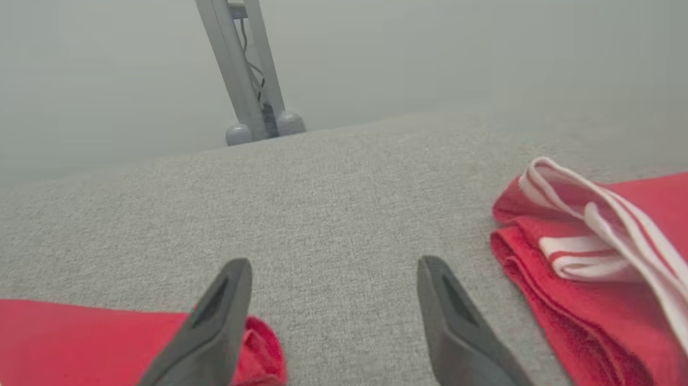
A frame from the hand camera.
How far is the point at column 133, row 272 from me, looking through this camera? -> around 207 mm
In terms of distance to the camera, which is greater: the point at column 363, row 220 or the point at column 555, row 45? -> the point at column 555, row 45
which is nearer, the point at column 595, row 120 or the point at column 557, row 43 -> the point at column 595, row 120
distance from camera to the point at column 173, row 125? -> around 602 mm
